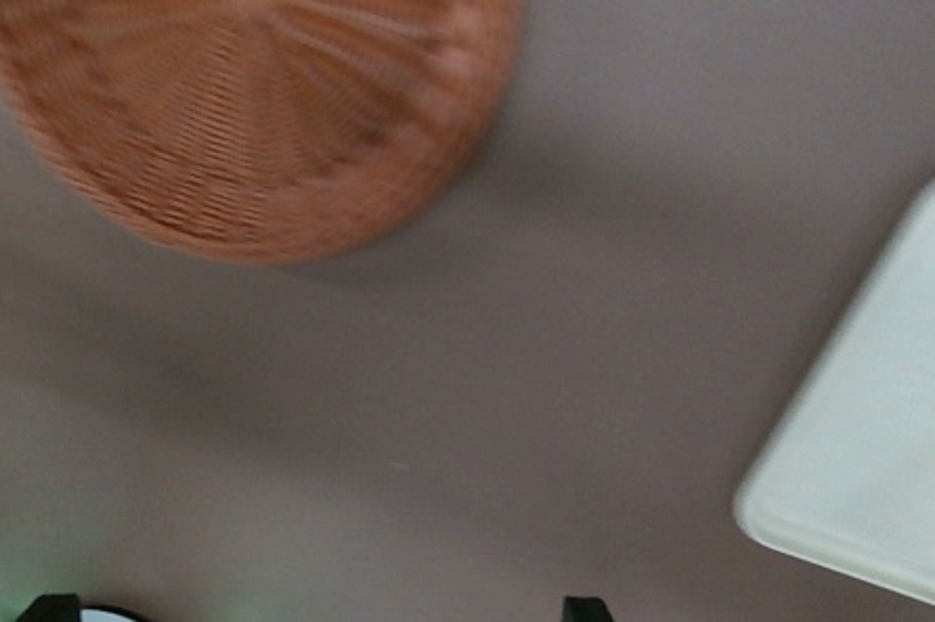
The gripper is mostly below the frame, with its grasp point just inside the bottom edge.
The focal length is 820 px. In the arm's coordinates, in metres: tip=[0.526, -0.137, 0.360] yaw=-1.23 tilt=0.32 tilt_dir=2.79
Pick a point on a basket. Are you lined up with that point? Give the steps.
Basket: pixel (237, 36)
Spot straight below the gripper: (488, 200)
Gap right in the image ≈ -0.143 m
Gap up in the image ≈ 0.093 m
Image right, in the arm's axes = (cos(yaw), sin(yaw)) = (cos(-1.23), sin(-1.23)) = (0.334, -0.942)
Image up, in the arm's axes = (-sin(yaw), cos(yaw)) = (0.942, 0.334)
Move = gap right × image right + gap up × image up = -0.143 × (0.334, -0.942) + 0.093 × (0.942, 0.334) = (0.040, 0.166) m
Target = tip + move = (0.526, -0.137) + (0.040, 0.166) = (0.566, 0.029) m
Length of the move = √(0.040² + 0.166²) = 0.171 m
Lined up (within 0.02 m)? 0.171 ≥ 0.02, so no
